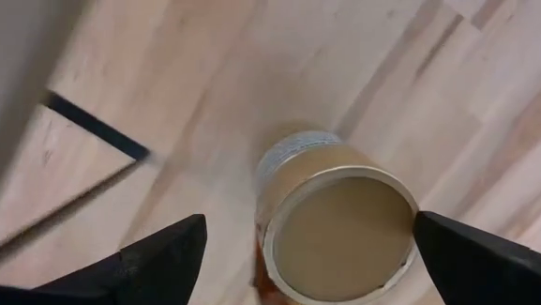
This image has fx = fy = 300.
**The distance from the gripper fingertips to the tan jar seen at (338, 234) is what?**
1.2 centimetres

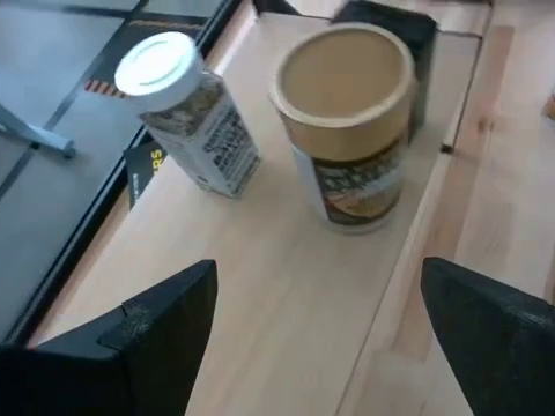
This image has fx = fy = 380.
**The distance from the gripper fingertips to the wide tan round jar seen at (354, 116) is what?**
6.6 centimetres

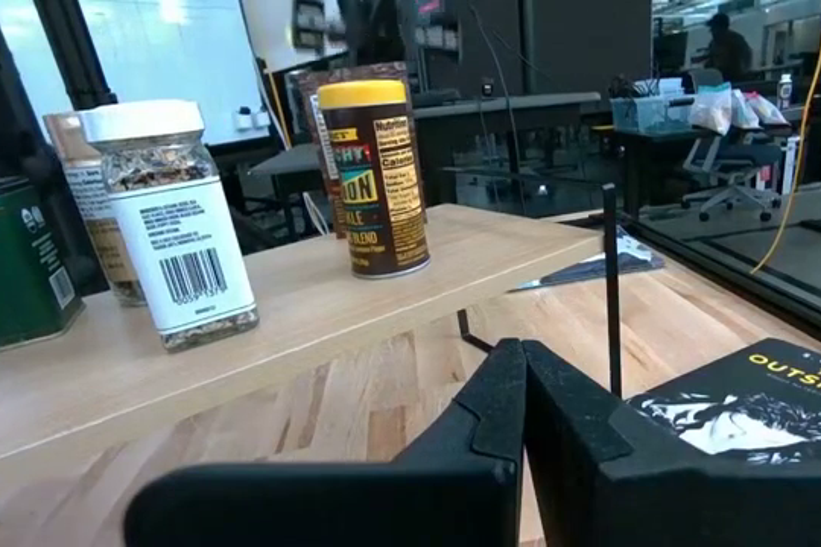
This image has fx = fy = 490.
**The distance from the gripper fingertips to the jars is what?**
19.0 centimetres

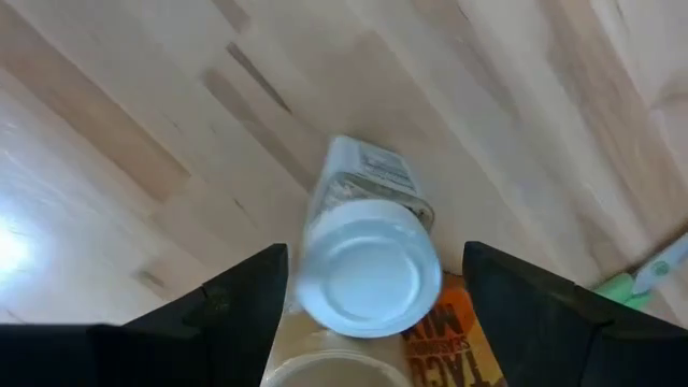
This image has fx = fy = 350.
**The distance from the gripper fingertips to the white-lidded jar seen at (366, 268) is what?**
0.8 centimetres

